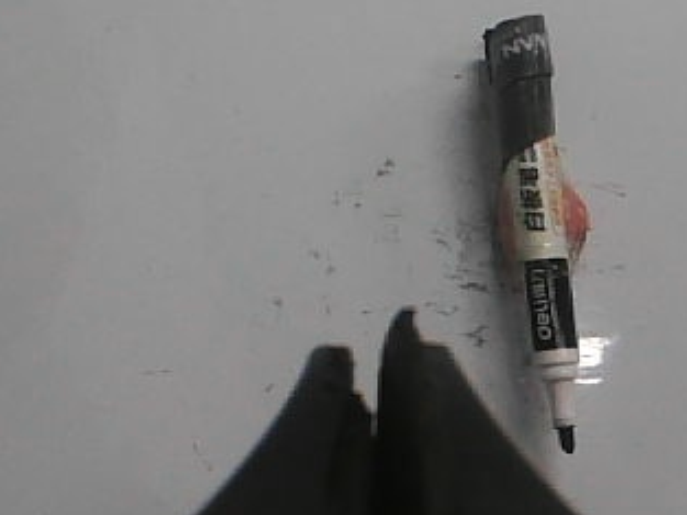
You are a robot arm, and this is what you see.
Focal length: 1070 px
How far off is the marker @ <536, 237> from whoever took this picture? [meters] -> 0.330 meters
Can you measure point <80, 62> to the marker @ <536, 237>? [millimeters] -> 173 millimeters
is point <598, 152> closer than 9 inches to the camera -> no
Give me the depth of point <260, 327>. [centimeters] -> 36.2 centimeters
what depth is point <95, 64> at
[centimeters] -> 38.1 centimeters
